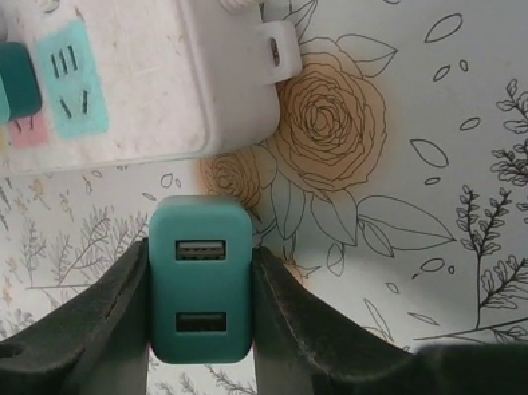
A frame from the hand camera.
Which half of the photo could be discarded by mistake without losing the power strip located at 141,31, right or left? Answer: Right
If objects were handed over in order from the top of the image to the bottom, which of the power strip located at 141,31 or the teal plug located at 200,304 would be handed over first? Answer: The power strip
